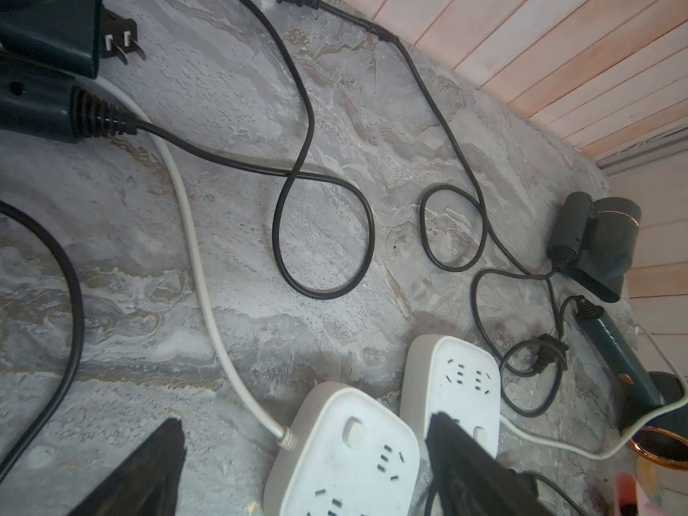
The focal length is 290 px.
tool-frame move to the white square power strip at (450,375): 11.9 cm right / 9.7 cm down / 11.2 cm forward
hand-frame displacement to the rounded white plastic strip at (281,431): 1.6 cm left / 8.0 cm down / 5.4 cm forward
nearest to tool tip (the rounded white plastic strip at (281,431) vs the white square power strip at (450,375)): The rounded white plastic strip
